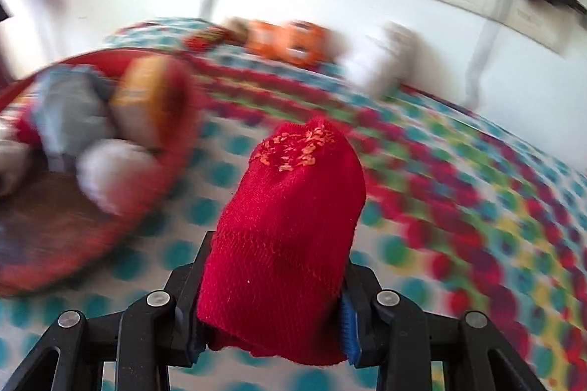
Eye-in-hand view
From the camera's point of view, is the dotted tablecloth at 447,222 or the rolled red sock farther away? the dotted tablecloth
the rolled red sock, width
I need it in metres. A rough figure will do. 0.04 meters
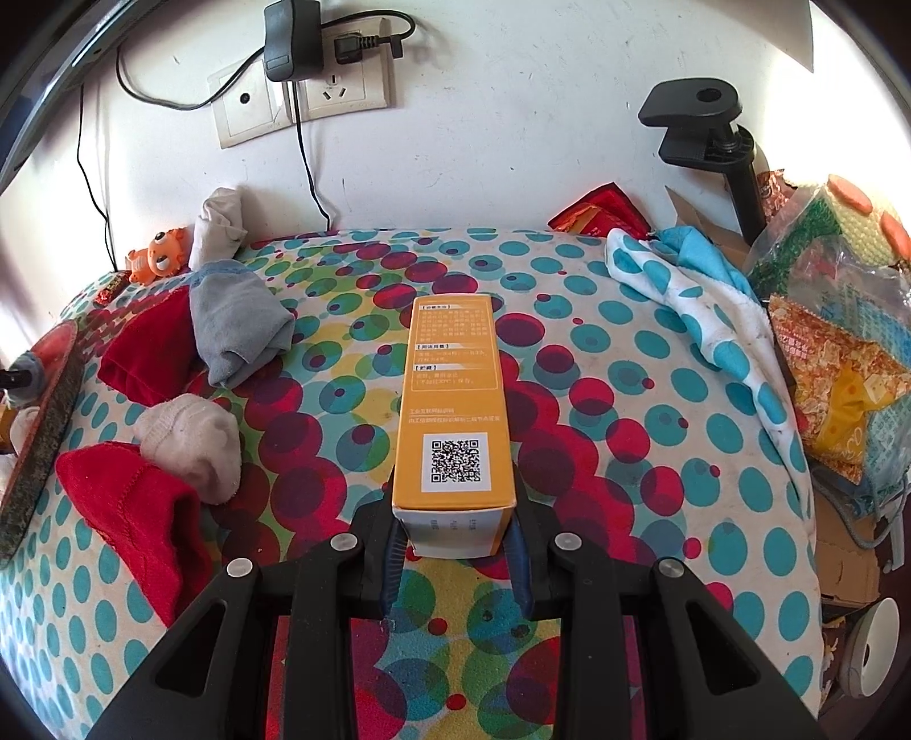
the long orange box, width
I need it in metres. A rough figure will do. 0.03 meters
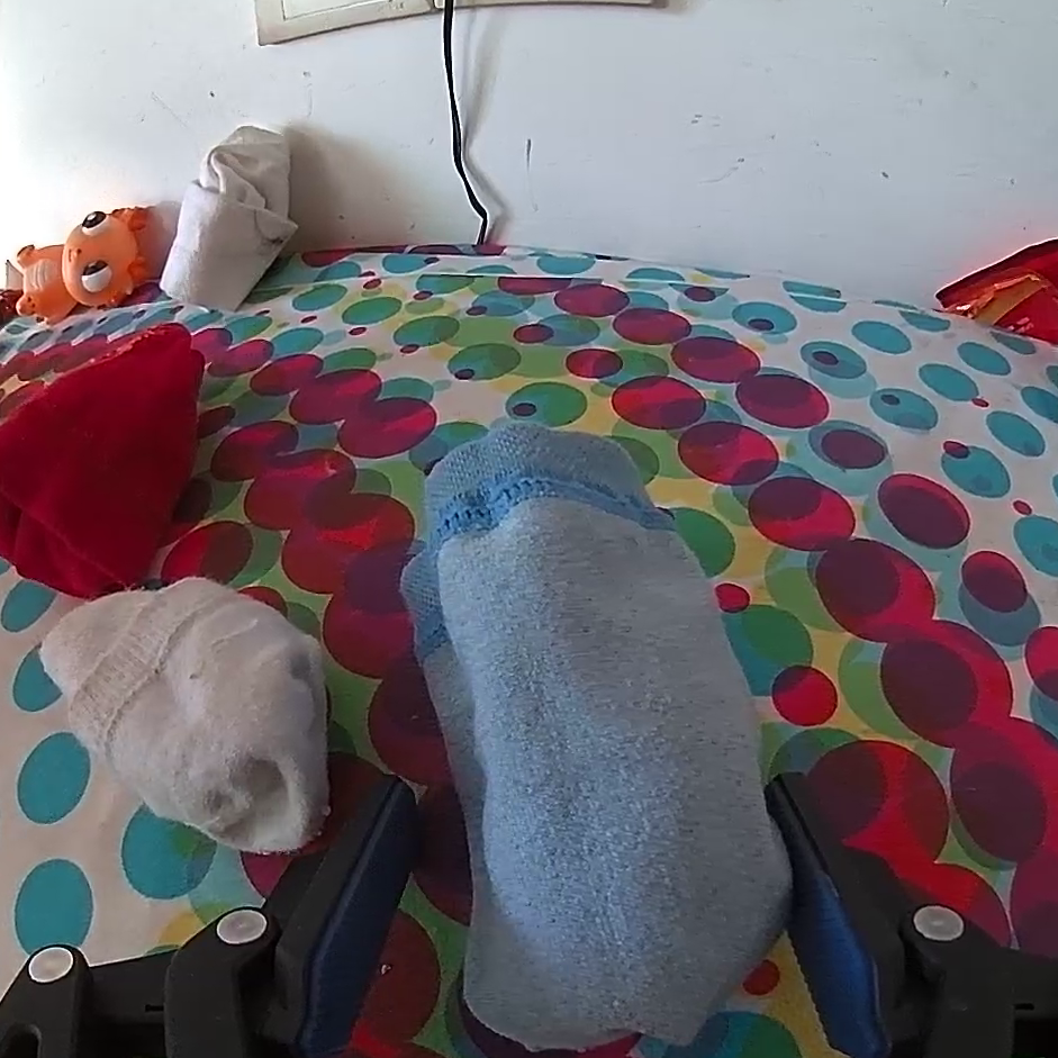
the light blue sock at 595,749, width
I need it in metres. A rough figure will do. 0.05 meters
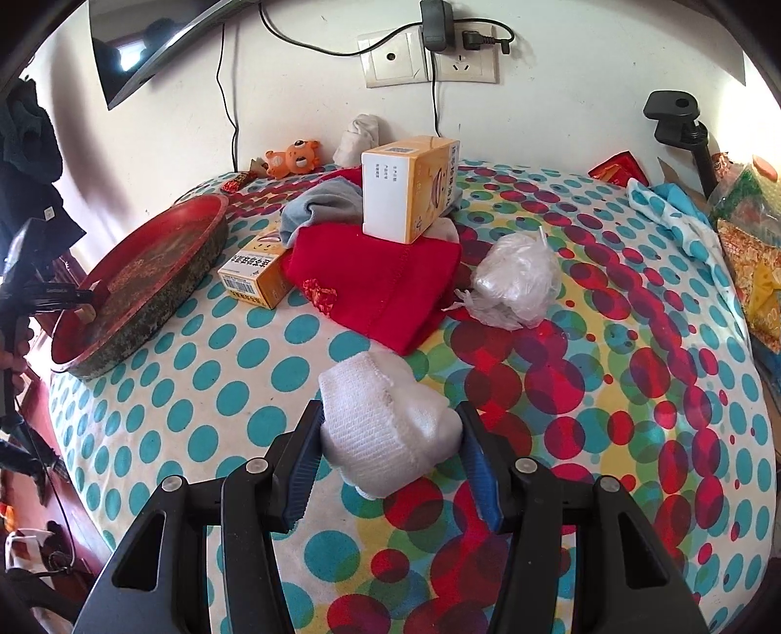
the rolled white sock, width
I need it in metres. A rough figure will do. 0.04 meters
